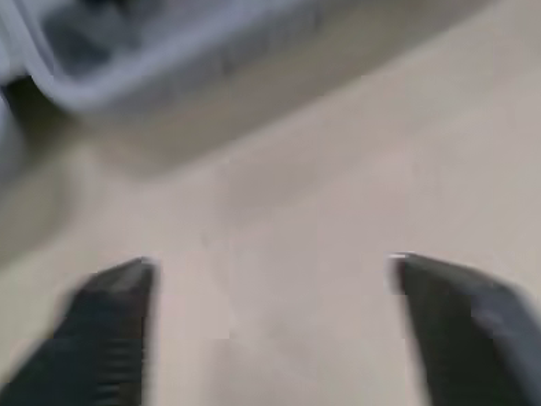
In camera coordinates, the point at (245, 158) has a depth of 0.13 metres.
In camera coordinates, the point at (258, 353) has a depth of 0.11 metres.
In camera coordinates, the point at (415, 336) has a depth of 0.10 metres.
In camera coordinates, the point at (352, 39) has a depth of 0.13 metres.
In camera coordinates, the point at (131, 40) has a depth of 0.13 metres.
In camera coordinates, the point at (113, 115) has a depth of 0.13 metres.
